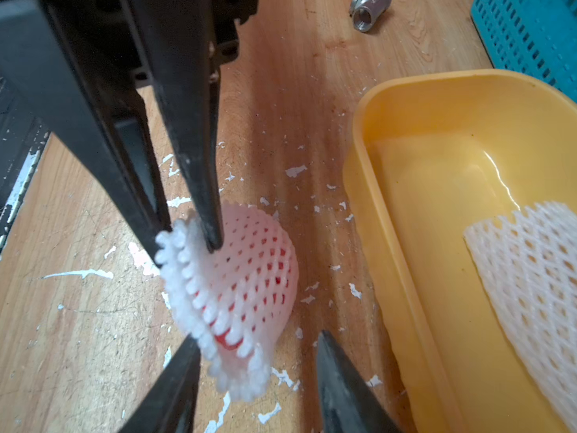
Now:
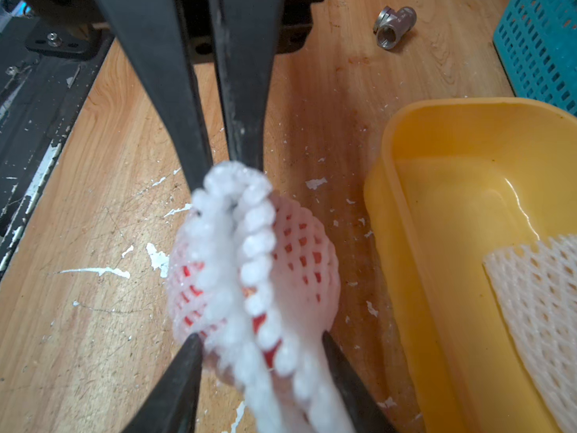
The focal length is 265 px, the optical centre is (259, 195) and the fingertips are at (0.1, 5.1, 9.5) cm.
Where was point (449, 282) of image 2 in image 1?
[431, 258]
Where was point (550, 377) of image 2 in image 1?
[530, 343]
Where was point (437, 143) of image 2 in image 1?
[411, 121]
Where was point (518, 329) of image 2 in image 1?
[498, 299]
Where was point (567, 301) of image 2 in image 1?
[544, 267]
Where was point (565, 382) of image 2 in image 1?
[544, 346]
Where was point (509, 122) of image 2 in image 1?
[482, 94]
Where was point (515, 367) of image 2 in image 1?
[498, 337]
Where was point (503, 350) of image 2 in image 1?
[486, 322]
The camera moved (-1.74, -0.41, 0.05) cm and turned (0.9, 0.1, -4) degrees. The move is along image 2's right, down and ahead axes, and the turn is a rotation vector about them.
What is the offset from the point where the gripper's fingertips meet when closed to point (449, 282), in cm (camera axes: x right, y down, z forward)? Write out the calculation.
Same point in image 1: (431, 258)
Lens distortion: small
Without the rotation = (431, 258) rotated by (-0.9, -0.1, 4) degrees = (426, 274)
Parallax in x = 426 - 449 = -23 px
Pixels from centre = 426 - 259 = 167 px
Depth = (focal length * move right - pixels from centre * move ahead) / parallax = (265 * (-1.74) - 167 * 0.05) / (-23) = (-461.1 - 8.35) / (-23) = -469.45 / (-23) = 20.4 cm
Right of the camera ~ 14.7 cm
Down from the camera ~ 6.3 cm
Offset = (right, down, depth) - fingertips = (14.7, 6.3, 20.4) - (0.1, 5.1, 9.5) = (14.6, 1.2, 10.9) cm
Would the fingertips close on that exact spot? no
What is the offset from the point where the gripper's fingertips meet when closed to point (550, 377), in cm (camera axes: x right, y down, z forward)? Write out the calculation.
Same point in image 1: (530, 343)
Lens distortion: small
Without the rotation = (530, 343) rotated by (-0.9, -0.1, 4) degrees = (520, 367)
Parallax in x = 520 - 550 = -30 px
Pixels from centre = 520 - 259 = 261 px
Depth = (focal length * move right - pixels from centre * move ahead) / parallax = (265 * (-1.74) - 261 * 0.05) / (-30) = (-461.1 - 13.05) / (-30) = -474.15 / (-30) = 15.8 cm
Right of the camera ~ 17.4 cm
Down from the camera ~ 10.2 cm
Offset = (right, down, depth) - fingertips = (17.4, 10.2, 15.8) - (0.1, 5.1, 9.5) = (17.3, 5.1, 6.3) cm
Would the fingertips close on that exact spot? no
